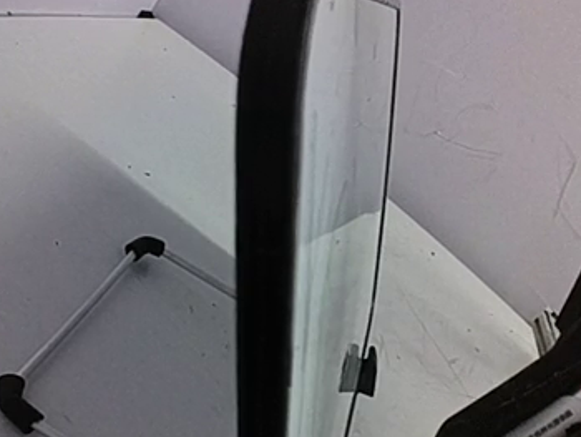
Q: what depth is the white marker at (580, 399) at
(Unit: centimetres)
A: Around 11.2 centimetres
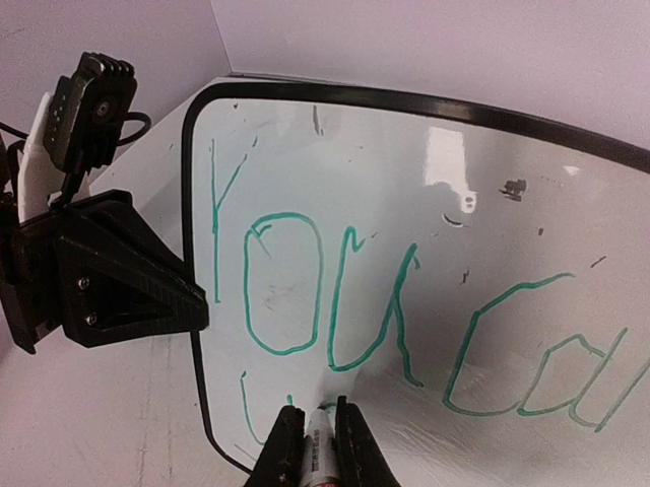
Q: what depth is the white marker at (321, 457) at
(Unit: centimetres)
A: Around 7.2 centimetres
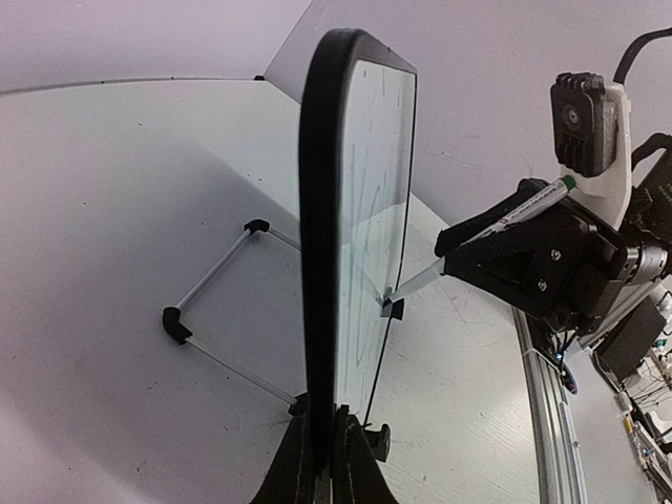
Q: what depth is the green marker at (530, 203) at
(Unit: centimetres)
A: Around 17.9 centimetres
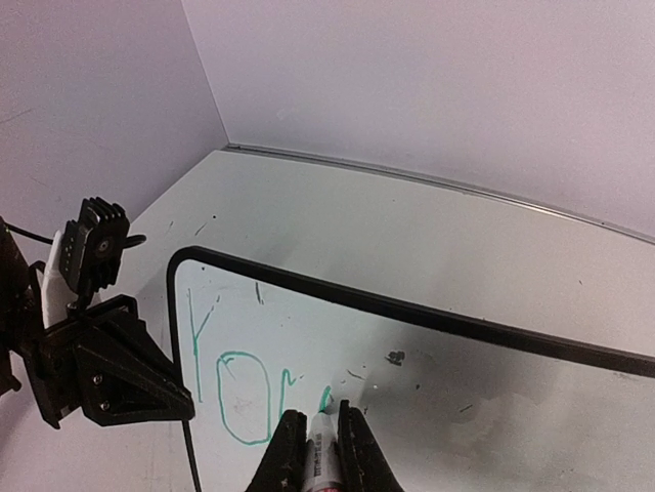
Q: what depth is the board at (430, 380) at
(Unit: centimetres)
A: Around 10.9 centimetres
